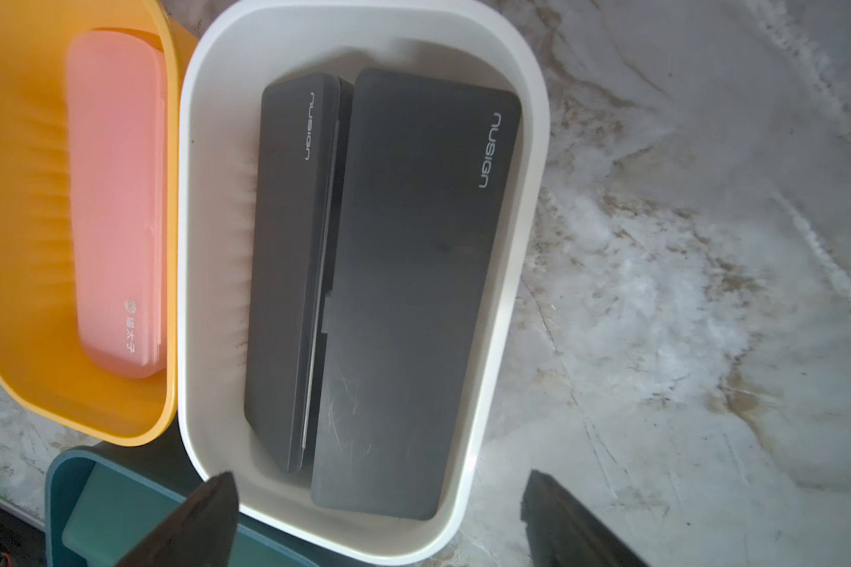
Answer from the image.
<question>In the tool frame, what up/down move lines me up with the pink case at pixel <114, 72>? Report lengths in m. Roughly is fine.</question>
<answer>0.11 m up.</answer>
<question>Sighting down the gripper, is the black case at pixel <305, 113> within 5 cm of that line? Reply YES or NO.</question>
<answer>NO.</answer>
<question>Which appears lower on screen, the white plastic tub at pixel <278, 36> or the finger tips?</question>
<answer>The finger tips.</answer>
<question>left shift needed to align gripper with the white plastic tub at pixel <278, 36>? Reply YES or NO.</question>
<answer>YES.</answer>
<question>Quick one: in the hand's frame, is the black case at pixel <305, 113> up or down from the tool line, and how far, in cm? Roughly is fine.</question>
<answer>9 cm up.</answer>
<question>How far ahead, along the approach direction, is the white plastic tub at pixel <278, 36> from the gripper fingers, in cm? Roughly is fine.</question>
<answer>Around 13 cm.</answer>
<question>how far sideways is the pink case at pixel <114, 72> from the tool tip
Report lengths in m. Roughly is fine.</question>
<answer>0.17 m left.</answer>
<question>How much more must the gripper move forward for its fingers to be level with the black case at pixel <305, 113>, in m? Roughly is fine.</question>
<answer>Around 0.11 m.</answer>
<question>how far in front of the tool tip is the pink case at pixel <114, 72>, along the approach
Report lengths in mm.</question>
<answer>Around 187 mm.</answer>
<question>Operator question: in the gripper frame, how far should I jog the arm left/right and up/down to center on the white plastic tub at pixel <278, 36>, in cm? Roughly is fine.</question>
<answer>5 cm left, then 12 cm up.</answer>
